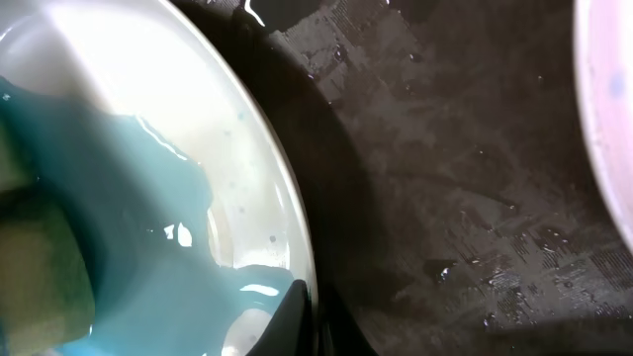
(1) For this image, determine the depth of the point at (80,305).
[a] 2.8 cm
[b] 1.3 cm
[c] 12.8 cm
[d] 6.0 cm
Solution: c
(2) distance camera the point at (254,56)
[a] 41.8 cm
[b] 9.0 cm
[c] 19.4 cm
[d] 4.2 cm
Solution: b
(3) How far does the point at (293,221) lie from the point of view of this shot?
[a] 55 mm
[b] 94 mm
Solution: b
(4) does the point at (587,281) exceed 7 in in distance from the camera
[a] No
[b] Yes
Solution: a
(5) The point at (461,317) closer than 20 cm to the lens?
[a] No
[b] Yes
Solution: b
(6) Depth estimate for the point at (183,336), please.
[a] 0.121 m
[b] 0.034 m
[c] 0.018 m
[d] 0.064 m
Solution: a
